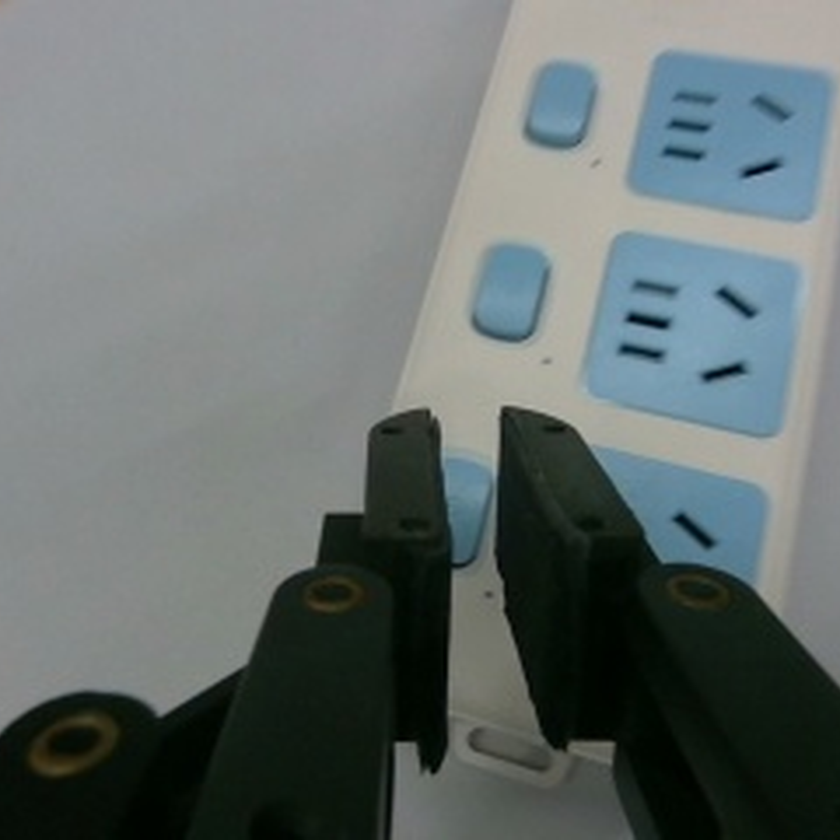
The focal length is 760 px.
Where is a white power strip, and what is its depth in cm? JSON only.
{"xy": [460, 211], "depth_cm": 14.7}
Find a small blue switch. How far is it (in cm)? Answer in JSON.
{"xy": [467, 509], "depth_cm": 13.1}
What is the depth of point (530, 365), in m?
0.14
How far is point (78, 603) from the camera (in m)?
0.17
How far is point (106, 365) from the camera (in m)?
0.18
